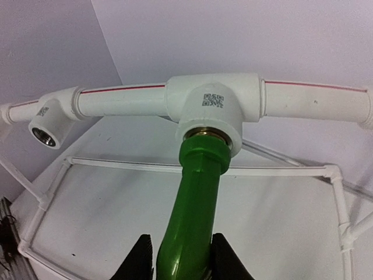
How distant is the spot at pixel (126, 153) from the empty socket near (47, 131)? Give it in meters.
0.526 m
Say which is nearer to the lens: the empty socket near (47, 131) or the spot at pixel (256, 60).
the empty socket near (47, 131)
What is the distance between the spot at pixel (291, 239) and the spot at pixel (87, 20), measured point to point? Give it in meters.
0.978 m
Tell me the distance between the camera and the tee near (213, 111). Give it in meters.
0.102 m
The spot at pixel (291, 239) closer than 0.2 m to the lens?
no
